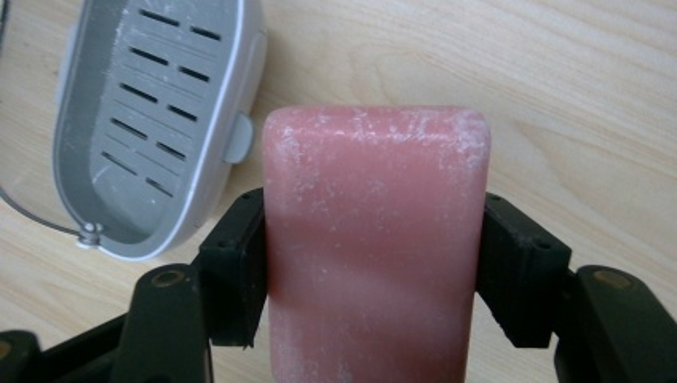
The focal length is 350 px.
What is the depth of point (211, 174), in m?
0.129
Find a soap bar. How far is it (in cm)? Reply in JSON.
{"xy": [374, 171], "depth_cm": 6.8}
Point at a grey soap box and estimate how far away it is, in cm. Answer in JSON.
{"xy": [163, 67], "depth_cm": 14.5}
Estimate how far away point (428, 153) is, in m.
0.066
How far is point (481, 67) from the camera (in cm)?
15.9
